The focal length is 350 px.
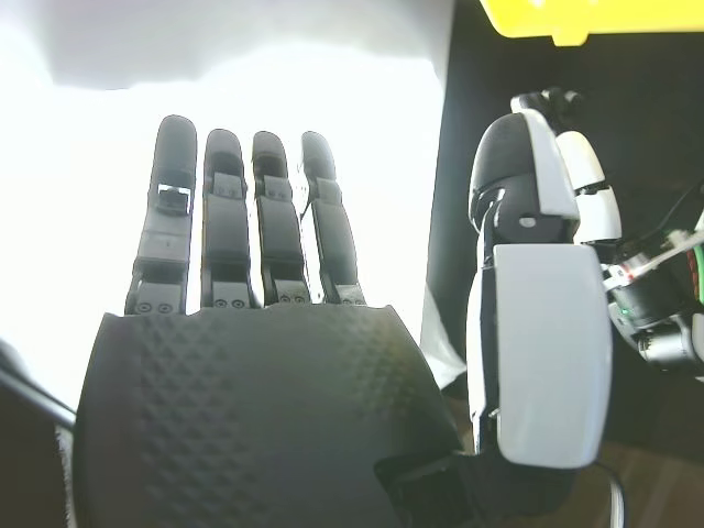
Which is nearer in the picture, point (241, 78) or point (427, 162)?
point (241, 78)

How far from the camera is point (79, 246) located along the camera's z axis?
320mm

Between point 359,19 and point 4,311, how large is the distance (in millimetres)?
467

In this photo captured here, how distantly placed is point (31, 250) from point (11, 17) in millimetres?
182

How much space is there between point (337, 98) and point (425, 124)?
5.79 inches

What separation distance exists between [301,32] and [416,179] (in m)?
0.253

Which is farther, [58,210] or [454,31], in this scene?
[454,31]

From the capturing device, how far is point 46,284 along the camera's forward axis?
1.035 ft

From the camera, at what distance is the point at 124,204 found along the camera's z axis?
329mm

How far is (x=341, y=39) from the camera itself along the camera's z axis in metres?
0.385

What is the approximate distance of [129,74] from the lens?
0.951 feet

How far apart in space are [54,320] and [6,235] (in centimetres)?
9.2

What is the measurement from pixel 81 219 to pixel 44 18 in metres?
0.159

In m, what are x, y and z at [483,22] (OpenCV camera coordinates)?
(0.174, -0.343, 0.460)

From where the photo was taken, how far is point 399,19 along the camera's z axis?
41.3 centimetres

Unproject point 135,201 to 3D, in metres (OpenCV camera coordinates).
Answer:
(-0.215, -0.071, 0.334)

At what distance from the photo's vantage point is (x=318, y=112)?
40.7cm

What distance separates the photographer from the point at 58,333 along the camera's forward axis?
1.107ft

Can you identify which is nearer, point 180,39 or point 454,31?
point 180,39

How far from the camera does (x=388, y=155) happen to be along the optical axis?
0.487 m

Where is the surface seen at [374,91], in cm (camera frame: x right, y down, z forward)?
(2.4, -23.0, 43.5)
